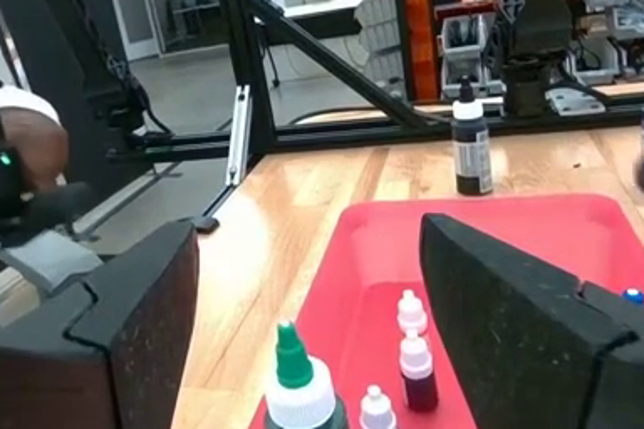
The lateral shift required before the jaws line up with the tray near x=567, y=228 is 209mm to the right.
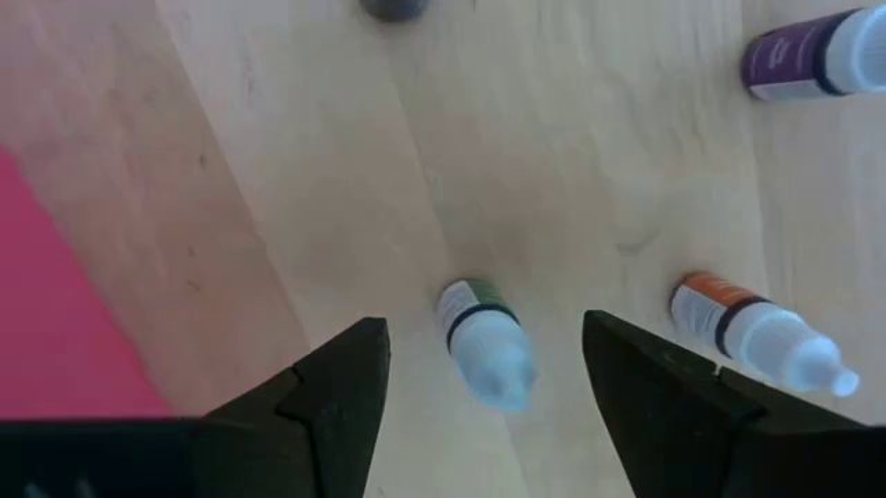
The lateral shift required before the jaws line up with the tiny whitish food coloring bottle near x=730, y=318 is 64mm to the right.
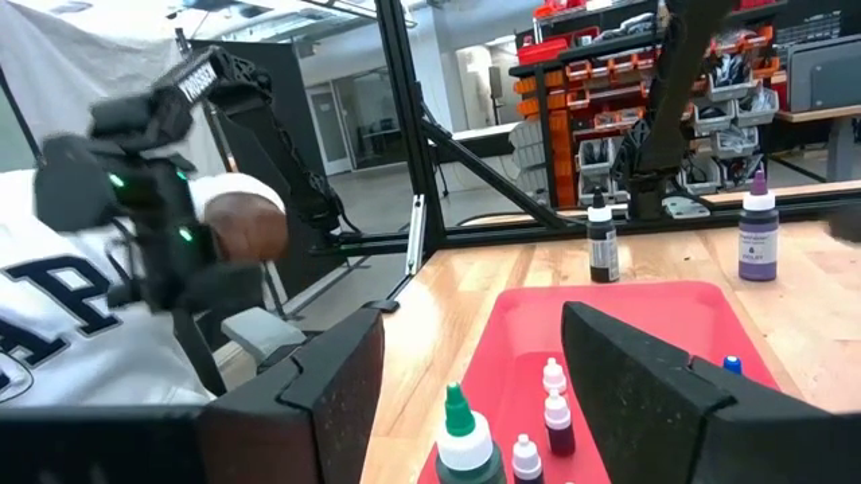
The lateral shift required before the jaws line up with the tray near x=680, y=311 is 209mm to the right.
